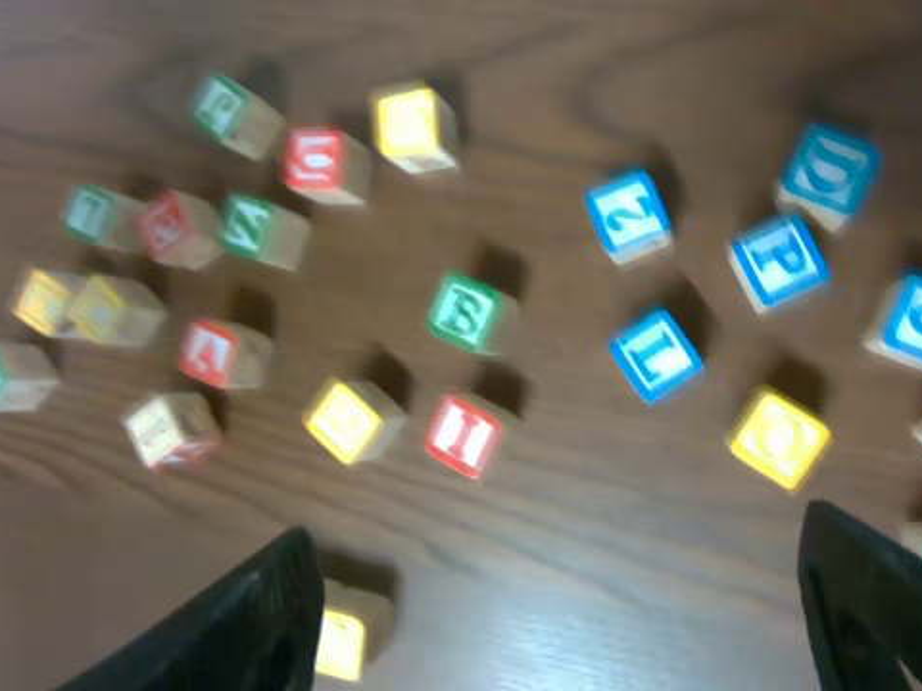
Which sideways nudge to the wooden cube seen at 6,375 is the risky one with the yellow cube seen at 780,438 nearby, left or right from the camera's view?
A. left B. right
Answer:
B
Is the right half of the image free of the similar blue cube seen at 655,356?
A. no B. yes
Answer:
A
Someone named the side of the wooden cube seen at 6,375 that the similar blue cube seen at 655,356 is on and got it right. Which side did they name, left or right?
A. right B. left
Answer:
A
